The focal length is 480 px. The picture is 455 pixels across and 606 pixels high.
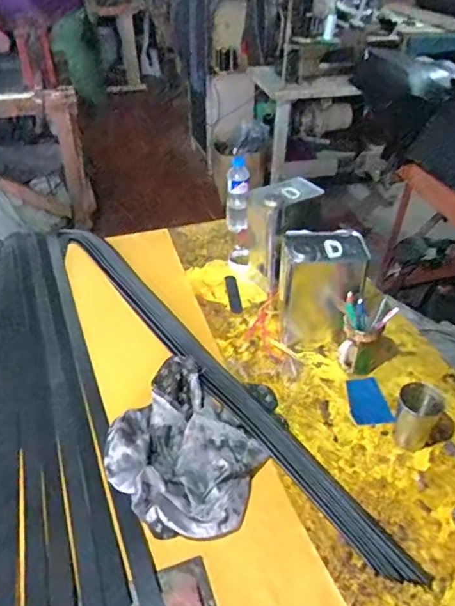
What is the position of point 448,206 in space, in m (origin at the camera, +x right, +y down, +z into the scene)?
(0.709, -0.311, 1.530)

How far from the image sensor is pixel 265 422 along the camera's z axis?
32.90 inches

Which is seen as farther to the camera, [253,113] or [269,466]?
[253,113]

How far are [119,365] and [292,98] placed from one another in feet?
6.26

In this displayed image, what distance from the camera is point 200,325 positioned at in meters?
1.05

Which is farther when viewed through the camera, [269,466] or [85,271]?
[85,271]

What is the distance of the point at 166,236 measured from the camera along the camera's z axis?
51.91 inches

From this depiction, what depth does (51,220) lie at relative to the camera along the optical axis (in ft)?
7.86

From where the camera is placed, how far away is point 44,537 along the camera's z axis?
0.69 m

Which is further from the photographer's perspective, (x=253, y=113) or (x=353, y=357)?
(x=253, y=113)

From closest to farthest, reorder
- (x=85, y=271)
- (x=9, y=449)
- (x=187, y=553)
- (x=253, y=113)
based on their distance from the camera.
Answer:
1. (x=187, y=553)
2. (x=9, y=449)
3. (x=85, y=271)
4. (x=253, y=113)

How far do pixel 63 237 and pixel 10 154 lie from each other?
1.22 m

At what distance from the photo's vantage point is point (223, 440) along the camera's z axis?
2.532 feet

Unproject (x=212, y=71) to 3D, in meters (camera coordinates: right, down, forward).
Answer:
(-0.085, -1.281, 2.650)

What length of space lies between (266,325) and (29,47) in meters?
1.78

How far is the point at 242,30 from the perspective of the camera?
8.314ft

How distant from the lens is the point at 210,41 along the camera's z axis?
2.54 meters

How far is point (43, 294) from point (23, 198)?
1447 millimetres

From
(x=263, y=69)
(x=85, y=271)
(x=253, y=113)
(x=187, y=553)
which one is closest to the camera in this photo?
(x=187, y=553)

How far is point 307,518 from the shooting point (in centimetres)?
73.2

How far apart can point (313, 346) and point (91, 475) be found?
499 mm

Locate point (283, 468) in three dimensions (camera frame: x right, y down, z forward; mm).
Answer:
(90, 266, 780)

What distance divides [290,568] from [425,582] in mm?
180
